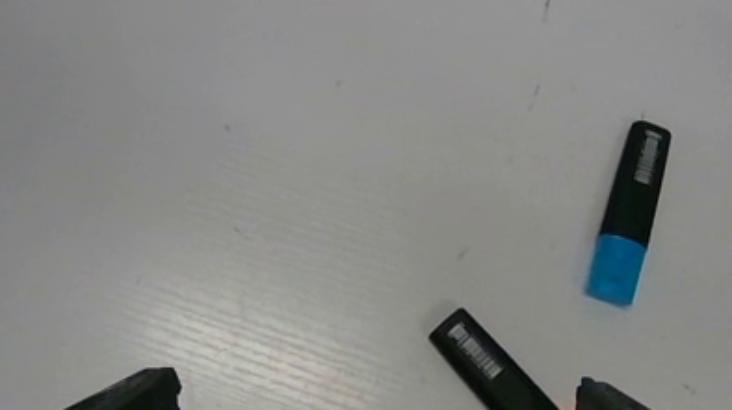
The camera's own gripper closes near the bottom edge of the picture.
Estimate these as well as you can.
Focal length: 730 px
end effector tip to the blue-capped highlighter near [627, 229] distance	10.9 inches
